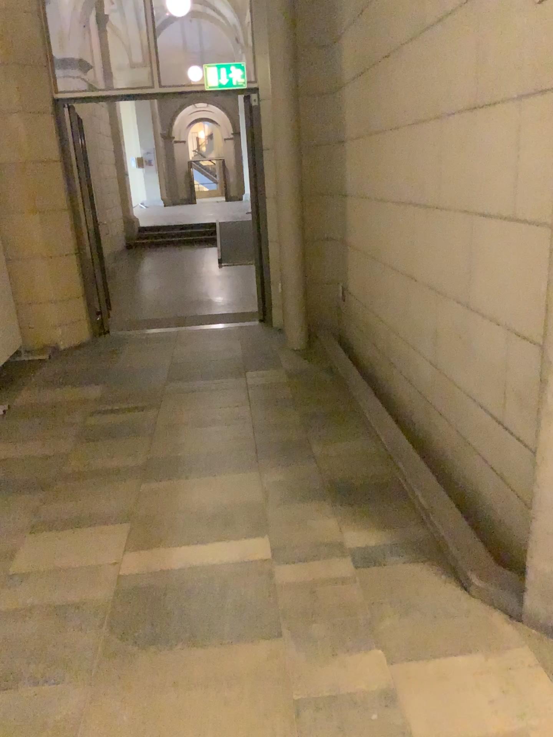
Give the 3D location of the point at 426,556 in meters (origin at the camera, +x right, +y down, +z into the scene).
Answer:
(0.59, 0.76, 2.38)

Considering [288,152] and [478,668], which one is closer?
[478,668]

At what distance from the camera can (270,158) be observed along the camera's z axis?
4.78 meters

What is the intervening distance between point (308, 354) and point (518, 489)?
278cm

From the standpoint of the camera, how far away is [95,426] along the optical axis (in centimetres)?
378

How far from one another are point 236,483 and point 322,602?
3.16 ft

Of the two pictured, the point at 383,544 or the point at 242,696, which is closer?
the point at 242,696

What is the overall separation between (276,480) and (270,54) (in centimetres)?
329

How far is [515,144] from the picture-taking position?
6.89 ft

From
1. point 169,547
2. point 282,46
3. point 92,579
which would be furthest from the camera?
point 282,46

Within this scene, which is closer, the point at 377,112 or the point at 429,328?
the point at 429,328

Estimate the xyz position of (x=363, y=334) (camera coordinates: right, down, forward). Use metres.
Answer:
(0.66, -0.20, 4.63)

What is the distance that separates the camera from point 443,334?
2.98 meters

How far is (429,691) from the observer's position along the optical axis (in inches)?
69.4

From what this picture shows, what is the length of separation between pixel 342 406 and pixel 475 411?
4.42ft

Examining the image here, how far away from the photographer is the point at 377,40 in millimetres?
3600

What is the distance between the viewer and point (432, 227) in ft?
9.92

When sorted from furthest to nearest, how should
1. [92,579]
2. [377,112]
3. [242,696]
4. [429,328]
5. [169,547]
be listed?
[377,112]
[429,328]
[169,547]
[92,579]
[242,696]

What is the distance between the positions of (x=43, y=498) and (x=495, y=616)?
6.87 ft

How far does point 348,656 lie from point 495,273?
4.82 ft

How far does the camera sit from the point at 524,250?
2.10 m

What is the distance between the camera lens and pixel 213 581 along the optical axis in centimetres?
230

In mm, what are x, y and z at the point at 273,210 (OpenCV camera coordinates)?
(-13, -1207, 4910)
